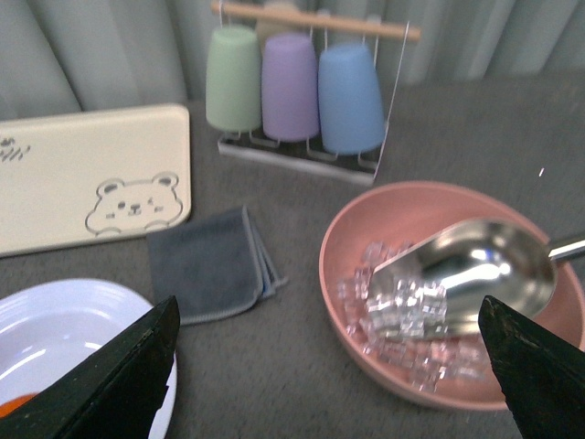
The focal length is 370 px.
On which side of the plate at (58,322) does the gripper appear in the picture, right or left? right
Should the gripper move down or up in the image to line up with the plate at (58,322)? down
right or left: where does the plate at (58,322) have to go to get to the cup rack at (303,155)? right
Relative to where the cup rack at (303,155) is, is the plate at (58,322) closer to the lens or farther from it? closer
